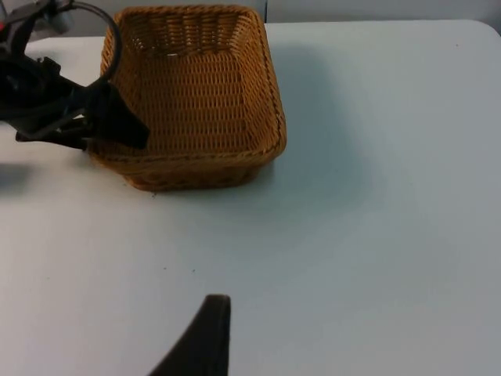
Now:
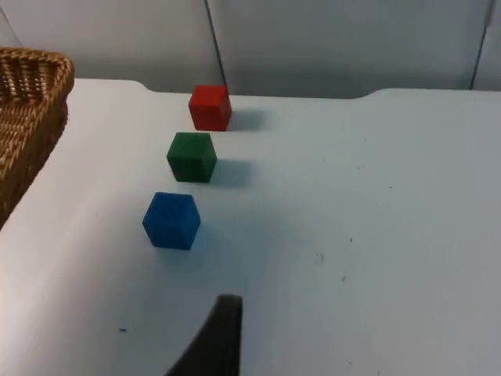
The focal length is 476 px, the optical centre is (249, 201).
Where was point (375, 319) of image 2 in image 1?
[189, 224]
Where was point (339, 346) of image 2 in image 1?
[154, 255]
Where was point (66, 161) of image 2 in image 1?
out of view
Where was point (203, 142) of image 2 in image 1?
out of view
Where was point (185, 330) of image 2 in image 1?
out of view
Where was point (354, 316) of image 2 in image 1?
[168, 225]
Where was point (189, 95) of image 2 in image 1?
out of view
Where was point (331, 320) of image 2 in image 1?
[145, 233]
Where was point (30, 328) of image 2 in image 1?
out of view
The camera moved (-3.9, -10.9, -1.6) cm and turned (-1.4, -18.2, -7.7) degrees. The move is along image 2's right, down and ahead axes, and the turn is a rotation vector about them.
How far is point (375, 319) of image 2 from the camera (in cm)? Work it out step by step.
In image 1: (189, 224)
Lens distortion: small
Without the rotation = (189, 224) rotated by (1.4, 18.2, 7.7) degrees = (339, 214)
Parallax in y = 214 - 319 = -105 px
Pixels from centre = 214 - 201 = 13 px
Depth = (focal length × move down - pixels from centre × move ahead) / parallax = (476 × (-10.9) - 13 × (-1.6)) / (-105) = (-5188.4 - (-20.8)) / (-105) = -5167.6 / (-105) = 49.2 cm
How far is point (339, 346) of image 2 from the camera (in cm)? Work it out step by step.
In image 1: (154, 255)
Lens distortion: small
Without the rotation = (154, 255) rotated by (1.4, 18.2, 7.7) degrees = (301, 240)
Parallax in y = 240 - 346 = -106 px
Pixels from centre = 240 - 201 = 39 px
Depth = (focal length × move down - pixels from centre × move ahead) / parallax = (476 × (-10.9) - 39 × (-1.6)) / (-106) = (-5188.4 - (-62.4)) / (-106) = -5126 / (-106) = 48.4 cm
